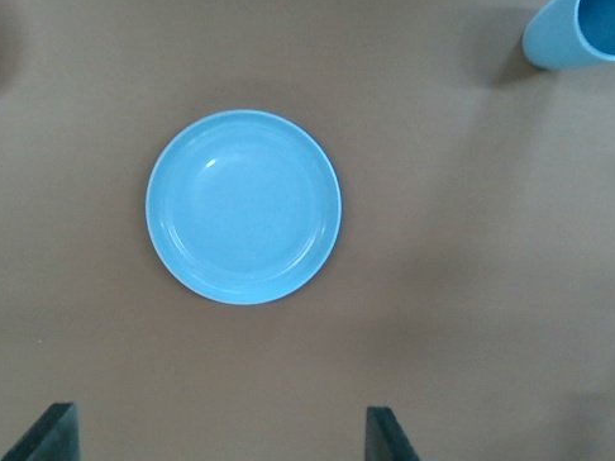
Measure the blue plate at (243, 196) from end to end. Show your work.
Physical size ≈ 20.1 cm
Opposite edges: (146, 207), (341, 207)
Apparent size = 341 − 146 = 195 px
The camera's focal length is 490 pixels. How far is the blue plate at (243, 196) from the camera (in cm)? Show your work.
Distance from the camera = focal length × physical size ÷ apparent size = 490 × 20.1 ÷ 195 = 50.5 cm
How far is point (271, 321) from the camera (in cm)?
54.5
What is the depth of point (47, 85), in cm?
50.2
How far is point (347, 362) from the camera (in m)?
0.553
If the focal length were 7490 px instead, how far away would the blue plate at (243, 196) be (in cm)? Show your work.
Distance from the camera = focal length × physical size ÷ apparent size = 7490 × 20.1 ÷ 195 = 772.0 cm
